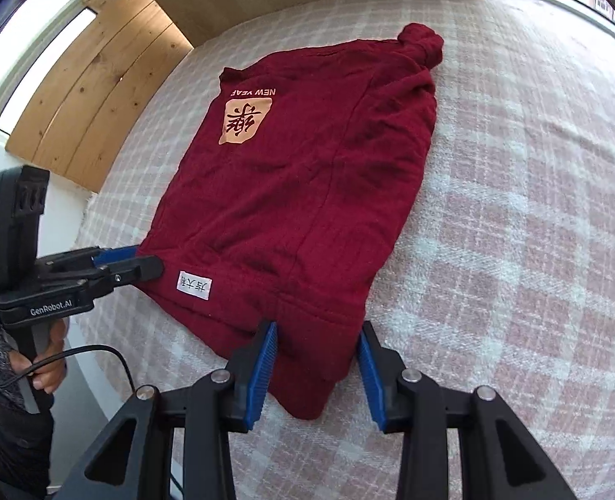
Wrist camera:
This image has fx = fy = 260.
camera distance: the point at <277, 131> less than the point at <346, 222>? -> No
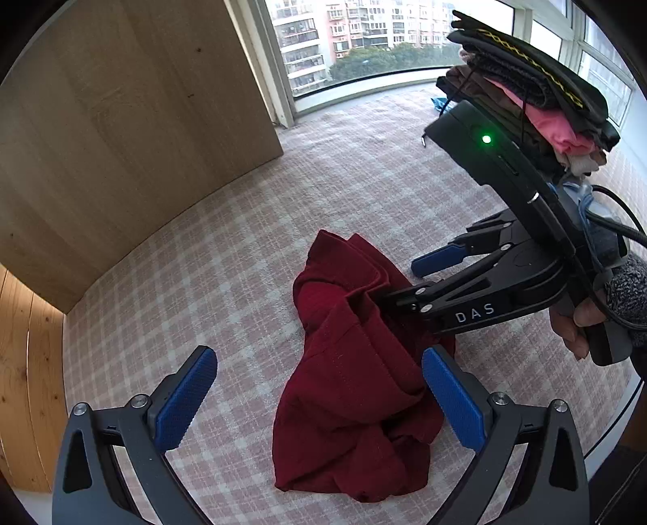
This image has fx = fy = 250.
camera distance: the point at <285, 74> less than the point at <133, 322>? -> No
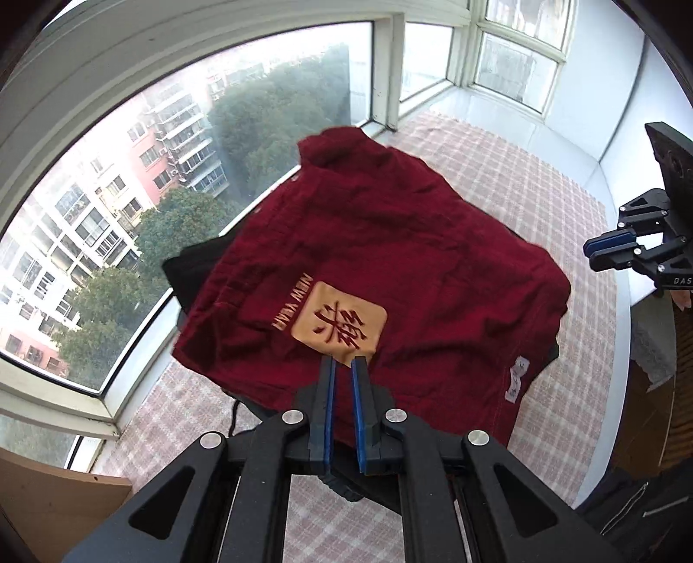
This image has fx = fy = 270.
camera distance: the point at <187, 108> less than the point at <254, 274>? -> No
